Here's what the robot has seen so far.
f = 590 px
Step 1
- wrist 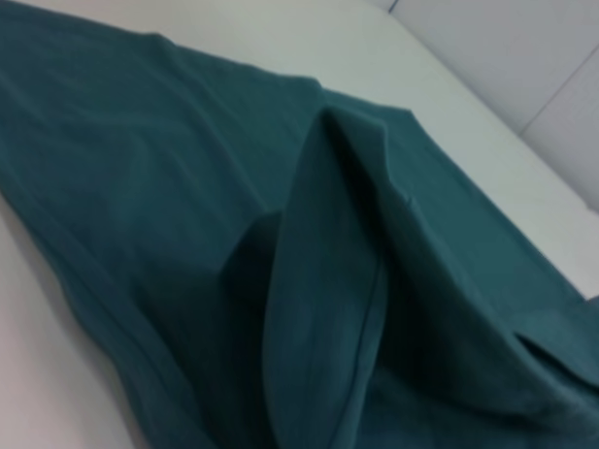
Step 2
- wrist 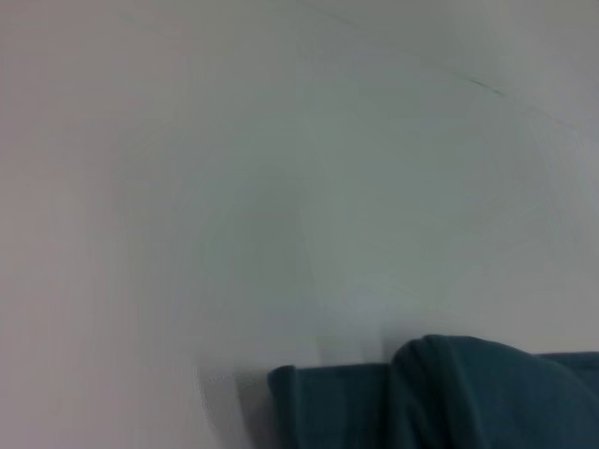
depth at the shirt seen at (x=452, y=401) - 0.24 metres
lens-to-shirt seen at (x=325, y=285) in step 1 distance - 0.22 metres
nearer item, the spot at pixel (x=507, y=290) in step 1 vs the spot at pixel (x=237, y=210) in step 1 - the spot at pixel (x=237, y=210) in step 1
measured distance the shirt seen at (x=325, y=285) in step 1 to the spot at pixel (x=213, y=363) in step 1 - 0.08 metres
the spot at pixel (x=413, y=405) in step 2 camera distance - 0.24 metres
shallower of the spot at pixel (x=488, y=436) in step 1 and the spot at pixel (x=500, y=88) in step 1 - the spot at pixel (x=488, y=436) in step 1
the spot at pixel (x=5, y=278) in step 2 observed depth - 0.19 metres
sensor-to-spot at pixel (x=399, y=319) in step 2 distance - 0.28 metres
